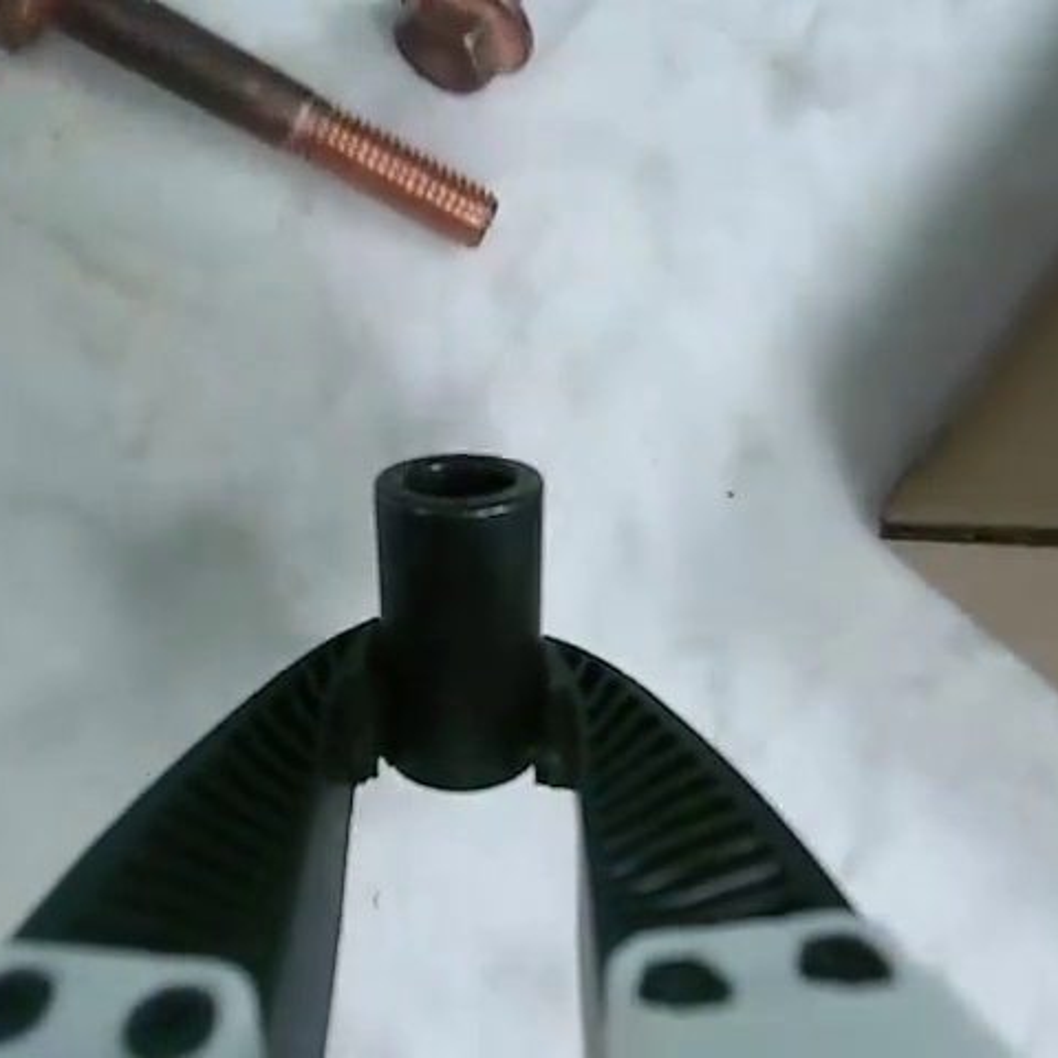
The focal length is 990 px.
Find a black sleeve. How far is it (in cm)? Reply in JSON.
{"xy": [461, 574], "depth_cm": 11.3}
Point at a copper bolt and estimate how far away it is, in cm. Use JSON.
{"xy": [241, 113], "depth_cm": 13.1}
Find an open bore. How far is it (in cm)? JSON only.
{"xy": [461, 483], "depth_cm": 12.5}
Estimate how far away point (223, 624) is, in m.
0.138
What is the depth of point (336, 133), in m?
0.131
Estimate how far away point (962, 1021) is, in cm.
7.4
